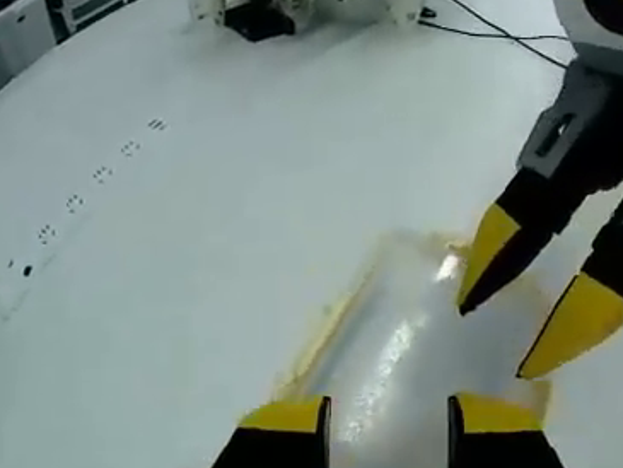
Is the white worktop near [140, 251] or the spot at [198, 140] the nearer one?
the white worktop near [140, 251]

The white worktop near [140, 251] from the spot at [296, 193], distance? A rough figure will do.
14 cm

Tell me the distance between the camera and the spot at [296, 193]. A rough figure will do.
30 cm

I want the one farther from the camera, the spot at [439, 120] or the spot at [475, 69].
the spot at [475, 69]

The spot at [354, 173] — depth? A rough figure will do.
31 cm

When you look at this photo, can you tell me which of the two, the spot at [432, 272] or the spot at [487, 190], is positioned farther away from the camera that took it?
the spot at [487, 190]

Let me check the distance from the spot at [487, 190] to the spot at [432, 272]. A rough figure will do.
11 cm

